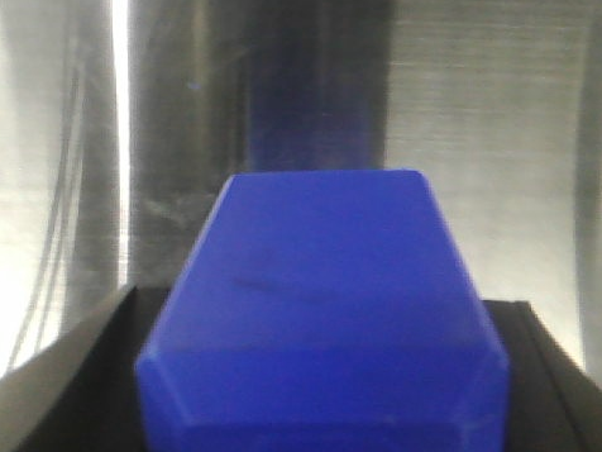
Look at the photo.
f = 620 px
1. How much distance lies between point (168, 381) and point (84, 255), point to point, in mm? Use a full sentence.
Between point (168, 381) and point (84, 255), the distance is 134 millimetres.
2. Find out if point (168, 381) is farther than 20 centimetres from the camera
No.
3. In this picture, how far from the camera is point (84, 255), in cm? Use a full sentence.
Relative to the camera, point (84, 255) sits at a depth of 19.5 centimetres.
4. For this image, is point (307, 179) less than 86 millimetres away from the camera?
No.
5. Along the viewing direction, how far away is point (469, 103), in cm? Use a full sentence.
The depth of point (469, 103) is 17.9 centimetres.
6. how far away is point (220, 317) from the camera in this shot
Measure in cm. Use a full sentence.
Point (220, 317) sits 8.0 centimetres from the camera.
